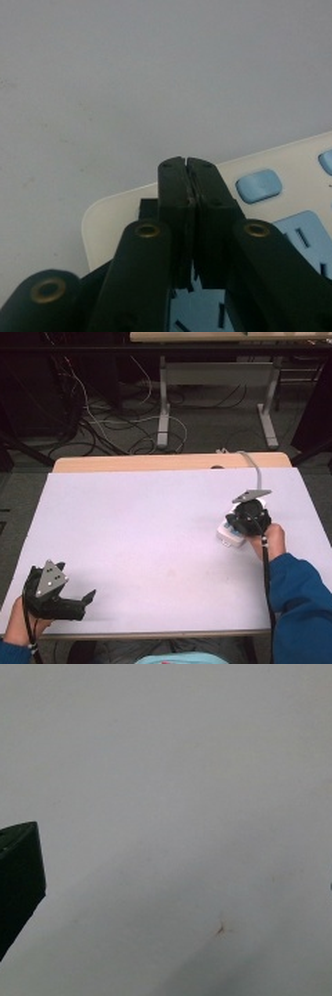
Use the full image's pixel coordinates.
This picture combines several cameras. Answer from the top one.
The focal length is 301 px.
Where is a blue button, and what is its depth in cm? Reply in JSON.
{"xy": [259, 185], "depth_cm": 12.4}
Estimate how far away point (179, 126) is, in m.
0.174
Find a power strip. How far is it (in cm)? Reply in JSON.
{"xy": [309, 201], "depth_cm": 12.4}
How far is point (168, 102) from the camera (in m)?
0.182
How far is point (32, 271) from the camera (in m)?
0.132
